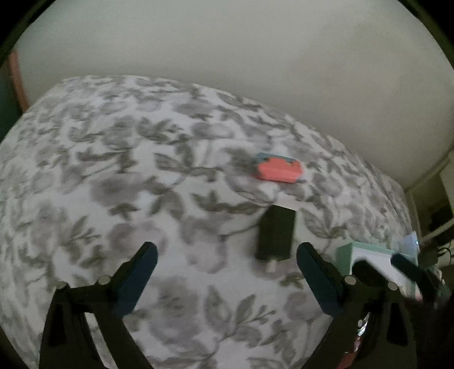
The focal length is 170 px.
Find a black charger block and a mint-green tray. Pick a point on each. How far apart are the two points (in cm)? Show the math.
Black charger block: pixel (275, 236), depth: about 16.1 cm
Mint-green tray: pixel (345, 257), depth: about 18.1 cm
Difference across the image: about 11.8 cm
Depth difference = 18.1 - 16.1 = 2.0 cm
Distance = sqrt(difference across the image^2 + depth difference^2) = sqrt(11.8^2 + 2.0^2) = 12.0 cm
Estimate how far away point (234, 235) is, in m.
0.191
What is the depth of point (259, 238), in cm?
18.9
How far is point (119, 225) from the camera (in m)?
0.167
